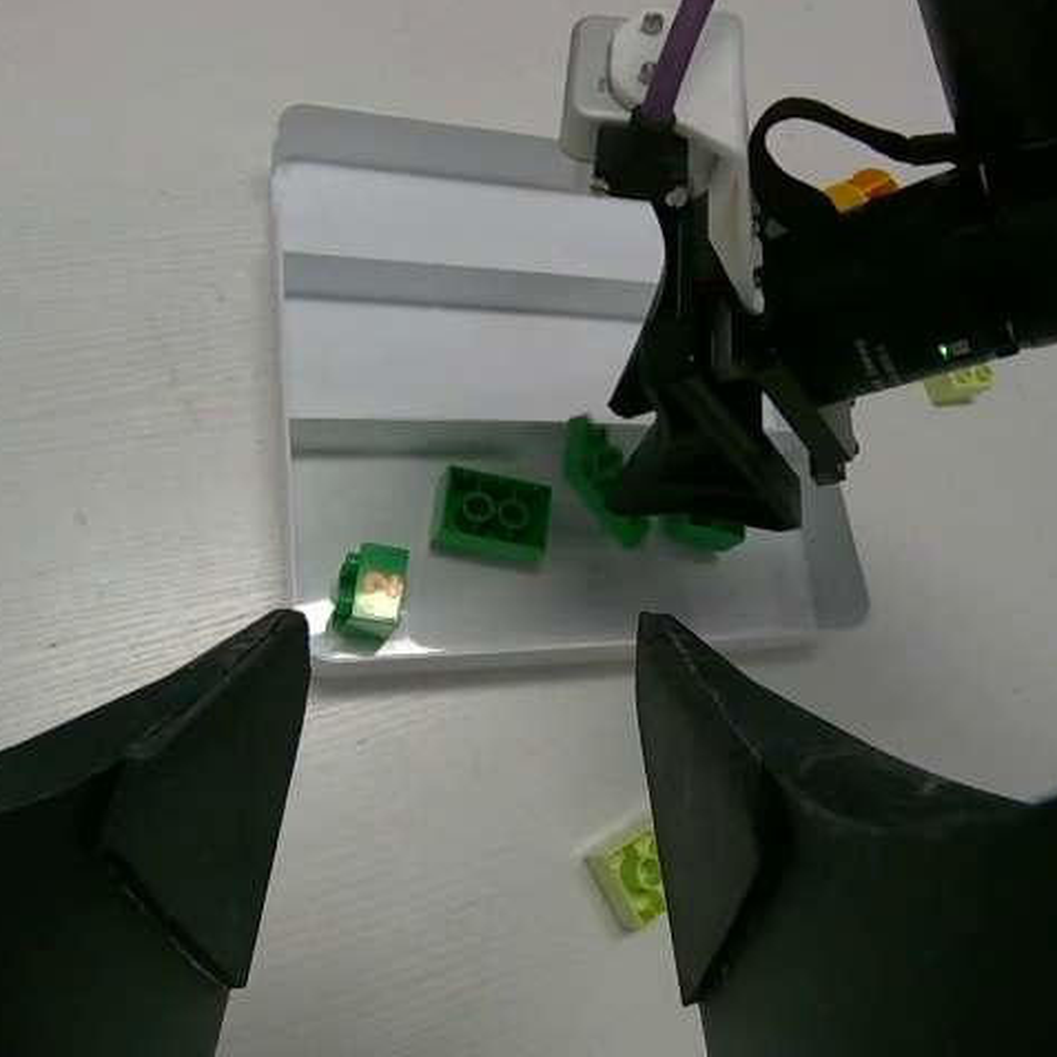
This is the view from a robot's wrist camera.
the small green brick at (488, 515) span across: 2.0 in
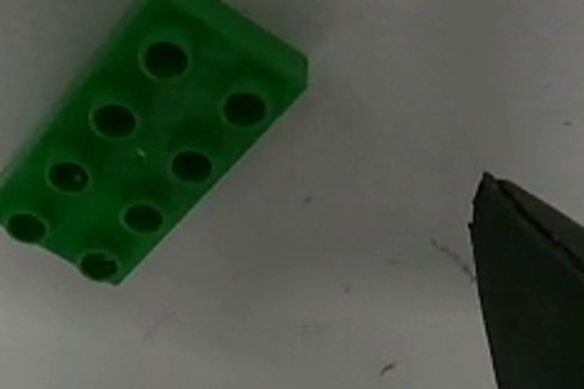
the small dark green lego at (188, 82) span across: 1.2 in
